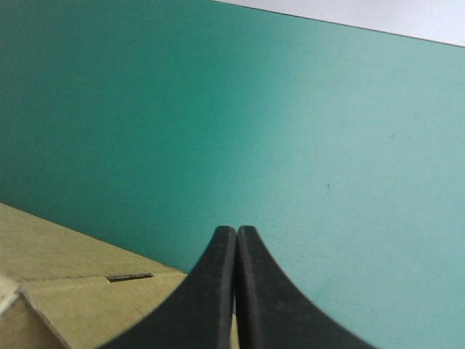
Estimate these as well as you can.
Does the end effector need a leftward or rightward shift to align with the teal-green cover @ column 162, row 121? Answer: Left
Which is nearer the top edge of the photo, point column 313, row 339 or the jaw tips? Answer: The jaw tips
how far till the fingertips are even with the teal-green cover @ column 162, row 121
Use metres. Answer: 0.313 metres
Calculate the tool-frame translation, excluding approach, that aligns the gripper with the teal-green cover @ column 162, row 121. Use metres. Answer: 0.085 metres left, 0.038 metres down
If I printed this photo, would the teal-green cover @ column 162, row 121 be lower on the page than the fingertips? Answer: No
